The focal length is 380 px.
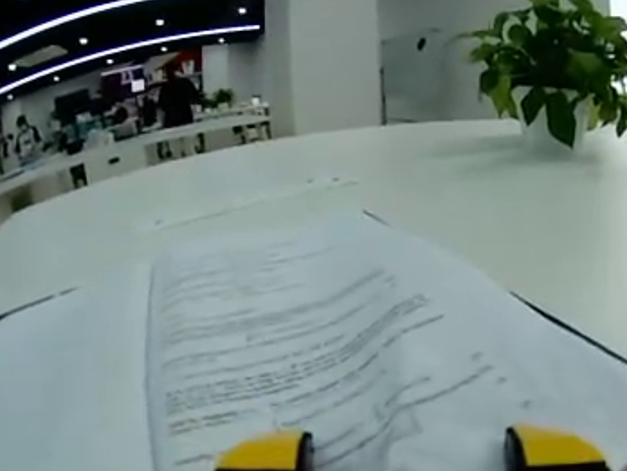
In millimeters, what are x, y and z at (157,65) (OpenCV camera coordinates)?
(-2955, -2988, 5957)

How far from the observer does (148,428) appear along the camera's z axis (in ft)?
0.429

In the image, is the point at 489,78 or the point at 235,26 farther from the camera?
the point at 235,26

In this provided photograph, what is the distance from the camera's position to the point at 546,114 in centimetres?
54.0

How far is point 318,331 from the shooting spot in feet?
0.579

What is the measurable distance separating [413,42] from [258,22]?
4.096m

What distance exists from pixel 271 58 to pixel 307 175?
270.0cm

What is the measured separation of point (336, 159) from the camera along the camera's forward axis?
2.104ft

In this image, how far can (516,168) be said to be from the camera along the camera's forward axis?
1.606 ft

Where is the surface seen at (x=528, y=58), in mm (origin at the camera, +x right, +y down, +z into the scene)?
(369, -336, 558)

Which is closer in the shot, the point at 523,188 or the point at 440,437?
the point at 440,437

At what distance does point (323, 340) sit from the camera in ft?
0.558

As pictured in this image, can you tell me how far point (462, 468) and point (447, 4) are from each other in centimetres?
348.4

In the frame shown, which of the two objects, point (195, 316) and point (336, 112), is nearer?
point (195, 316)

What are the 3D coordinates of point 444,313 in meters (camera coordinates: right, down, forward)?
(0.063, 0.038, 0.173)

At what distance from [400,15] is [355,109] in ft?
4.514

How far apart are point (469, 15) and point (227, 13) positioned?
4.711 metres

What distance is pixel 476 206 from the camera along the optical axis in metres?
0.346

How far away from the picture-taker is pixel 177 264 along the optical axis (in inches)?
10.92

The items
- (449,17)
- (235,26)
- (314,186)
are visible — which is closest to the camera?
(314,186)

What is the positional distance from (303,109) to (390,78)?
1.223m

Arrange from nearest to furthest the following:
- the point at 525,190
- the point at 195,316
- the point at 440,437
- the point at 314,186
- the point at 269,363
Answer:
the point at 440,437 → the point at 269,363 → the point at 195,316 → the point at 525,190 → the point at 314,186

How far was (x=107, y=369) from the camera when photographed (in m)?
0.172
